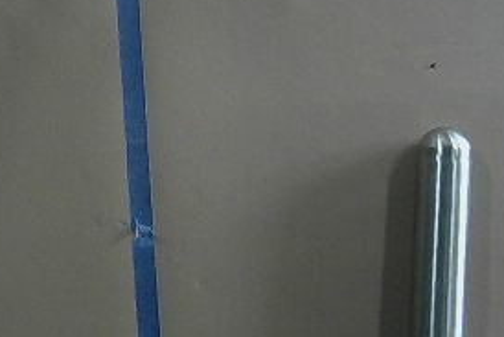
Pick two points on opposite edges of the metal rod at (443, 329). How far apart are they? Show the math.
Physical span: about 2.5 cm
Endpoints: (410, 328), (465, 330)
Span in pixels = sqrt((465 - 410)^2 + (330 - 328)^2) = 55 px
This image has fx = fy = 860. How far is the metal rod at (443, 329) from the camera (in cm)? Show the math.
Depth = focal length * physical span / span in pixels = 860 * 2.5 / 55 = 39.1 cm
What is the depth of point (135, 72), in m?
0.379
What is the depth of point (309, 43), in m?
0.384
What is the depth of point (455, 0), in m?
0.389
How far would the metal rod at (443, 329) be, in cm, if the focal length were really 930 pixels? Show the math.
Depth = focal length * physical span / span in pixels = 930 * 2.5 / 55 = 42.3 cm
